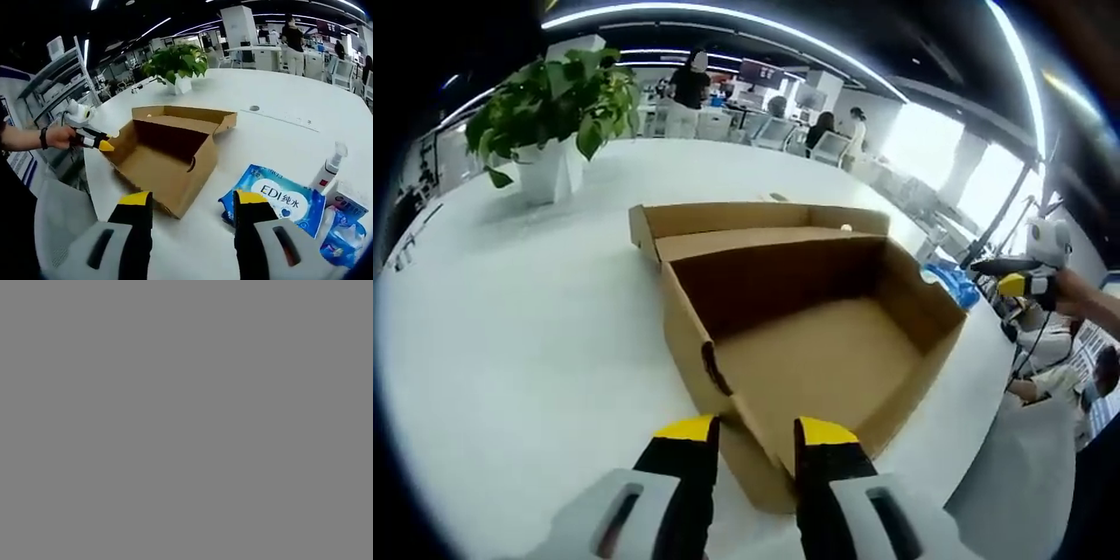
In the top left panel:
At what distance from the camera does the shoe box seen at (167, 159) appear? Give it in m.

0.354m.

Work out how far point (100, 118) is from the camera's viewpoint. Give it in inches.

36.8in.

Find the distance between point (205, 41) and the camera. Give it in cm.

473.6cm.

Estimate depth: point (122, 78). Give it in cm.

467.5cm.

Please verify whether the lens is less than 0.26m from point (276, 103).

No.

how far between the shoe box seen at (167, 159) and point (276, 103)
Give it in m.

0.437m.

